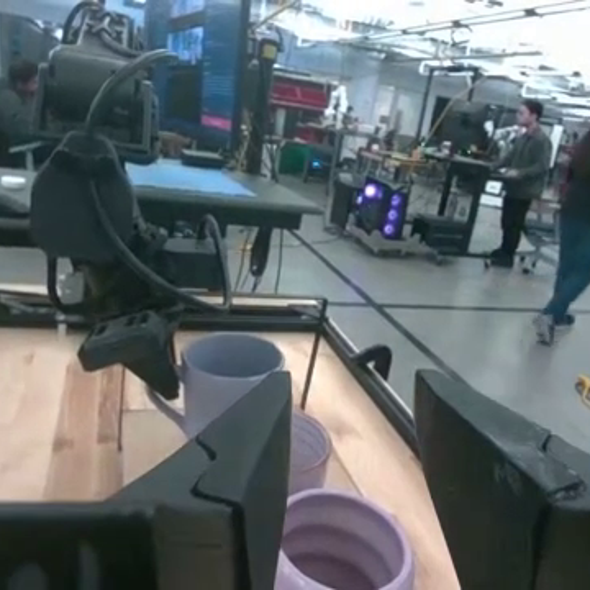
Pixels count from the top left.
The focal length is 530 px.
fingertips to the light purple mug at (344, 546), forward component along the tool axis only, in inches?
Around 6.1 in forward.
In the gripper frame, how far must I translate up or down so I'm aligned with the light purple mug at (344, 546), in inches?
Move 7.9 in down.
